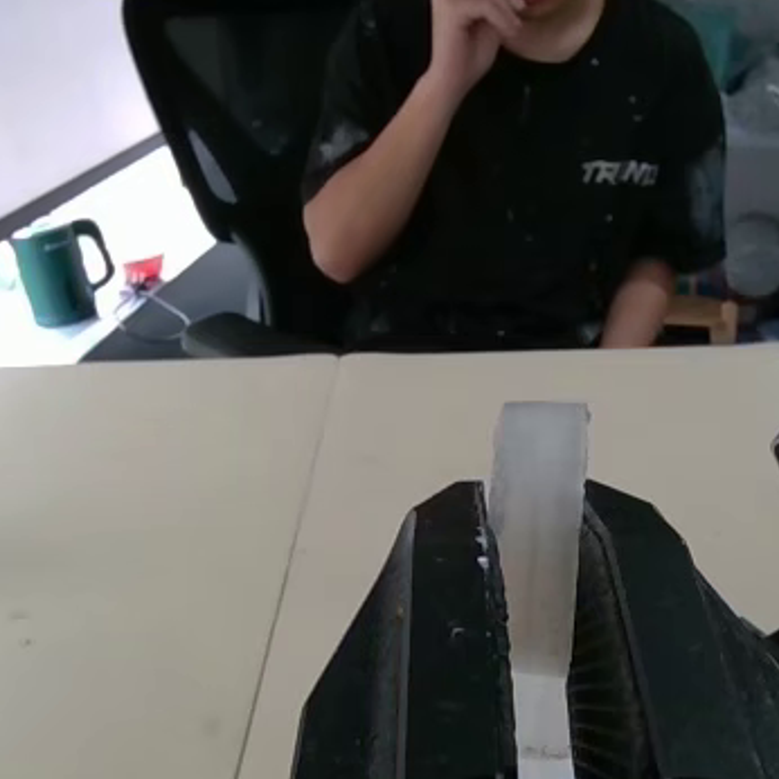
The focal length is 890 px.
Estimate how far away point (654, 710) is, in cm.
6.3
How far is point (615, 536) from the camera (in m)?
0.083
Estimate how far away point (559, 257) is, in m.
0.945
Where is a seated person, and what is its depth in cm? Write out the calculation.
Pixel: (514, 149)
Endpoints: (318, 124), (723, 124)
Span in the image = 723 - 318 = 405 px
Actual span ≈ 42.6 cm
Depth = focal length * actual span / span in the image = 890 * 42.6 / 405 = 93.6 cm
